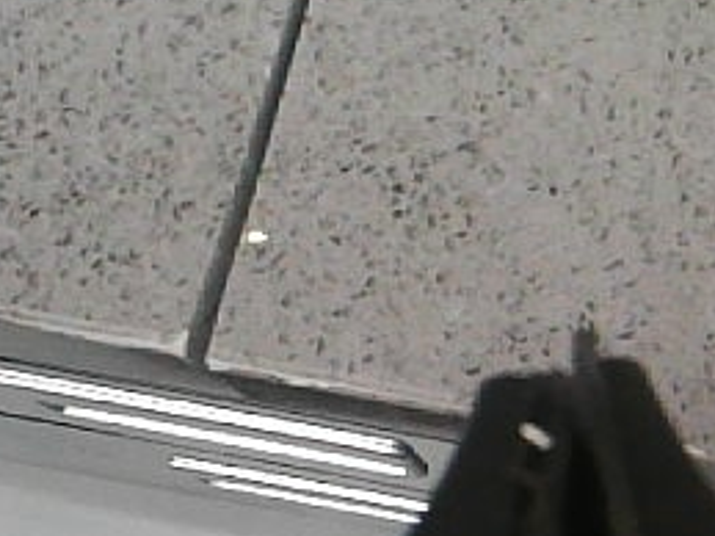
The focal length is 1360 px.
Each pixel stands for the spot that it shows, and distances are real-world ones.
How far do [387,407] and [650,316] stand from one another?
0.181 feet

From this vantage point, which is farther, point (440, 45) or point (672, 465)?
point (440, 45)

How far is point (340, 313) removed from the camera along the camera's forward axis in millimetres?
277

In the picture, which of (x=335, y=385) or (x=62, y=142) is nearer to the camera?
(x=335, y=385)

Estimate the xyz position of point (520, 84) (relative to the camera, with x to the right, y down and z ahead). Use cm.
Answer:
(3.4, -3.9, 28.4)

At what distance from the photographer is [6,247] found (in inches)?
11.48

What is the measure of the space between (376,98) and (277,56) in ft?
0.079

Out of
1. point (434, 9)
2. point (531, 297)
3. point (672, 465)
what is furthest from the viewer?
point (434, 9)

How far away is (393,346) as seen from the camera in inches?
10.77

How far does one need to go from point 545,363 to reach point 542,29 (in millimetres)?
72

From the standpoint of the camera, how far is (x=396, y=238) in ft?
0.916

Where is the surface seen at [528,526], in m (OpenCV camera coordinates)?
(0.011, 0.016, 0.089)

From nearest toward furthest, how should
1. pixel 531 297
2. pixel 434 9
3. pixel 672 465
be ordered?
pixel 672 465 < pixel 531 297 < pixel 434 9

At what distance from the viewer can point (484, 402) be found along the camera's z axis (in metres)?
0.108

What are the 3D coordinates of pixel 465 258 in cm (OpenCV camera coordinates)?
(2.2, -0.2, 27.6)

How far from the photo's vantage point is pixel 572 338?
262 millimetres

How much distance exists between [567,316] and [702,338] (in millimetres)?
27

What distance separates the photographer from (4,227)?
0.961 feet

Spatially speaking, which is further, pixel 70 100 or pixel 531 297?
pixel 70 100

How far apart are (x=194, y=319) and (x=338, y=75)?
5.8 centimetres

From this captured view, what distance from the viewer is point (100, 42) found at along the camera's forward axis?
0.301 meters

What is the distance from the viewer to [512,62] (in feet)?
0.938

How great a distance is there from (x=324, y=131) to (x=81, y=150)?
51 millimetres
